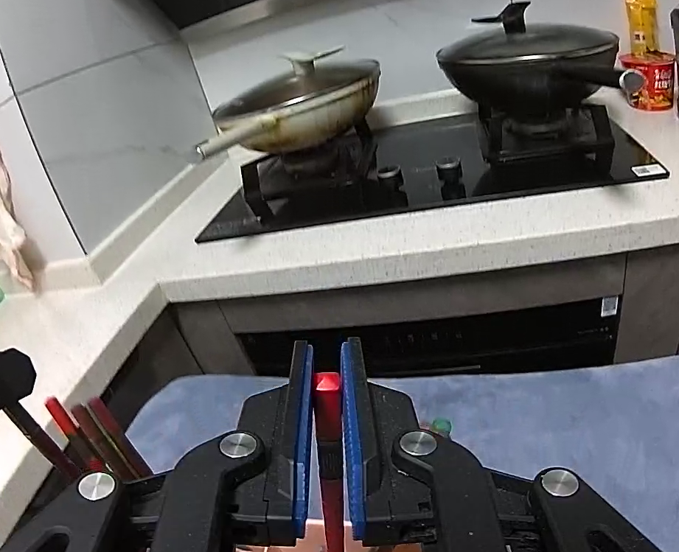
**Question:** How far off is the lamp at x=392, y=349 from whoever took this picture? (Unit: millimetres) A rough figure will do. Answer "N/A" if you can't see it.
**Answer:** N/A

**Question:** Distance between the mat at x=621, y=456 and the surface at x=272, y=174 please
(Unit: millimetres) A rough figure will do. Answer "N/A" if you can't see it.
**Answer:** 745

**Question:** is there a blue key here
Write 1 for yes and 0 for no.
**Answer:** 0

